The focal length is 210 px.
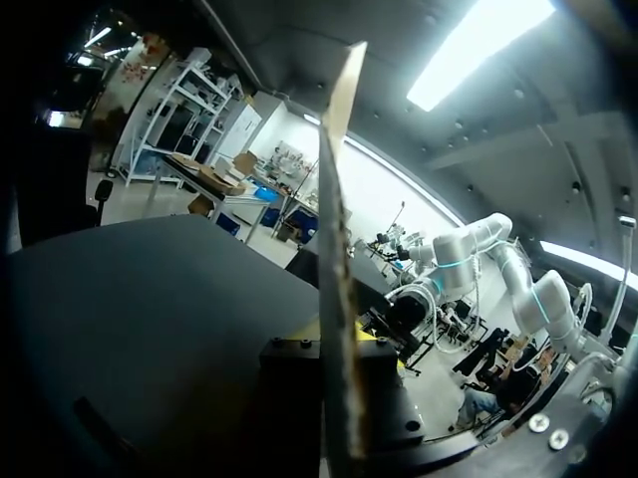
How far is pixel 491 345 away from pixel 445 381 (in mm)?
828

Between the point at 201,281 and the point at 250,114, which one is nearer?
the point at 201,281

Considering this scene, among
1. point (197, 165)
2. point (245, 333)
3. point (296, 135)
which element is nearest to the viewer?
point (245, 333)

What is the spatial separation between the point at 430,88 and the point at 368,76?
1.814m

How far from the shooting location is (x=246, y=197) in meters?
1.549

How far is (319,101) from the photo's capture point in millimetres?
3729

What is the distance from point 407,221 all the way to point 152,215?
195.31 inches

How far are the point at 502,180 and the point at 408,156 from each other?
2.137 m

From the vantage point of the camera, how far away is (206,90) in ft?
6.470

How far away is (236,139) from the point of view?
329.9 centimetres

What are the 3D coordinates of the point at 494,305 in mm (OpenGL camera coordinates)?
(4408, -1559, -4109)

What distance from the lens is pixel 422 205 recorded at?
479.7 centimetres

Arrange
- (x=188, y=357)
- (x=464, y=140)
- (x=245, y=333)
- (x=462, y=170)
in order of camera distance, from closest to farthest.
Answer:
(x=188, y=357) < (x=245, y=333) < (x=464, y=140) < (x=462, y=170)

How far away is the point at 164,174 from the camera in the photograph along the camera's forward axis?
221.3cm

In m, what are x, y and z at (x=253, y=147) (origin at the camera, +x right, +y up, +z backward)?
(-1.610, 2.125, -3.953)

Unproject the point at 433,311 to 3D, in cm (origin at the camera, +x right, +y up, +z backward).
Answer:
(25.8, -16.0, -45.5)

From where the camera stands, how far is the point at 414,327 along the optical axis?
0.389 metres

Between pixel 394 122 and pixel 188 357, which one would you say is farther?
pixel 394 122

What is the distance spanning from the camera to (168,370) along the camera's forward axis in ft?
0.595

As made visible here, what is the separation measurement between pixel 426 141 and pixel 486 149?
1737 mm

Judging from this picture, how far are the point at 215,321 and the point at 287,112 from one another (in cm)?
516.7

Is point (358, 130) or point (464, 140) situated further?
point (358, 130)

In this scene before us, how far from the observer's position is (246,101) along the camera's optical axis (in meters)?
2.760
